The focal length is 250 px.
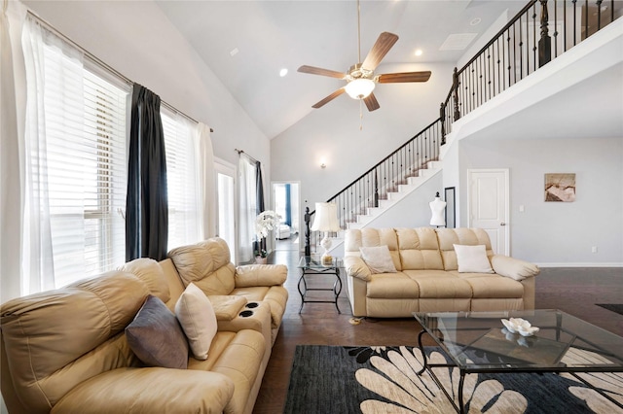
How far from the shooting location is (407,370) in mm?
2010

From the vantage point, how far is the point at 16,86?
119cm

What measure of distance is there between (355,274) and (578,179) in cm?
548

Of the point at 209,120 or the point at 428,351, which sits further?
the point at 209,120

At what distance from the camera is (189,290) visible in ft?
5.36

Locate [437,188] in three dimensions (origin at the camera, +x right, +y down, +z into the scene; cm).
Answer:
(293, -44, 579)

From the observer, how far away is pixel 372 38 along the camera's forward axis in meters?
5.18

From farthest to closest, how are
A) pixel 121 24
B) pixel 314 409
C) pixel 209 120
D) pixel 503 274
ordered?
pixel 209 120 → pixel 503 274 → pixel 121 24 → pixel 314 409

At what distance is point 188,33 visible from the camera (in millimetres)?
2801

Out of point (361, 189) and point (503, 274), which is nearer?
point (503, 274)

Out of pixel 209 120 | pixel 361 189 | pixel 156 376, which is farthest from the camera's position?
pixel 361 189

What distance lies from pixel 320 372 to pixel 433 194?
4980mm

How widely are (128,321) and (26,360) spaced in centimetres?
39

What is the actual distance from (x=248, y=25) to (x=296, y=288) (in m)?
3.74

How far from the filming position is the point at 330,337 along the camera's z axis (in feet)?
8.26

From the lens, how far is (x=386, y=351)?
7.45ft

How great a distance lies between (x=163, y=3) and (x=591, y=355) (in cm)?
462

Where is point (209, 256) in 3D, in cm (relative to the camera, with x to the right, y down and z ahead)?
(-101, 49, 247)

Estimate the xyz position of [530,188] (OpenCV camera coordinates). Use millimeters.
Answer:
(4437, -385, 5059)

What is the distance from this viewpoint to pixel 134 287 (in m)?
1.39

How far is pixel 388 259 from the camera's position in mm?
3186

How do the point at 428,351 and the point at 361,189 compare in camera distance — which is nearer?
the point at 428,351

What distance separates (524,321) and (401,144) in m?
6.15
